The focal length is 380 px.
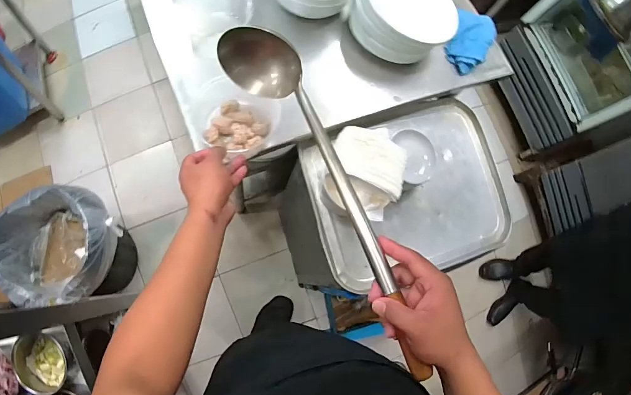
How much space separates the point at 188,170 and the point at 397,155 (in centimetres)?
34.3

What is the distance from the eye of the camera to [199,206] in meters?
0.492

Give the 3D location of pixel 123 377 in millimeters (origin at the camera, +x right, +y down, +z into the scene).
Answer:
(-202, 195, 342)

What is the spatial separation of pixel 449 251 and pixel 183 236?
1.900 ft

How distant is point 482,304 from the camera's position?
1.628 m

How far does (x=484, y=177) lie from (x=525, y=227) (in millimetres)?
1142

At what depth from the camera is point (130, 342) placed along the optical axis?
372mm

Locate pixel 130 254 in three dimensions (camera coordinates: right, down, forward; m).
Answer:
(-0.723, 0.220, 1.365)

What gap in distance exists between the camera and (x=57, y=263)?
1.076 metres

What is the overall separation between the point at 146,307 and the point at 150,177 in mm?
1220

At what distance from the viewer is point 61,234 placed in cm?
107.9

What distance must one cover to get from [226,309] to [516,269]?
134.2 cm

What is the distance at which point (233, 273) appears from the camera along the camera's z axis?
148.9cm

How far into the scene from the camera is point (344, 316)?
113.2cm

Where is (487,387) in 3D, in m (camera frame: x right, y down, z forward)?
(0.209, 0.211, 0.375)

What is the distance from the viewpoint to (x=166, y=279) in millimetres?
426

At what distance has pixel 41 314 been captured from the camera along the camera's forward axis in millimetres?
534
